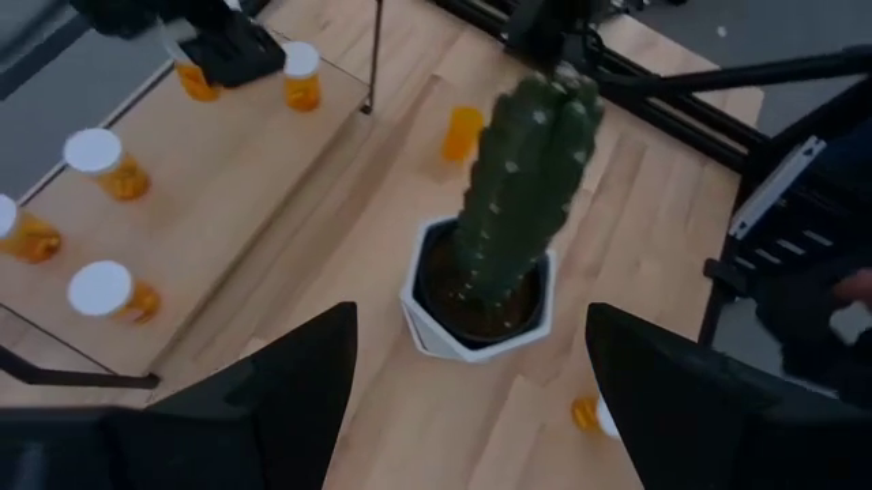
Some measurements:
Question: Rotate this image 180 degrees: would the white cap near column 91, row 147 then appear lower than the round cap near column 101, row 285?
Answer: yes

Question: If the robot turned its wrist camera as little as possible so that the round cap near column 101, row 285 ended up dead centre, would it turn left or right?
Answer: left

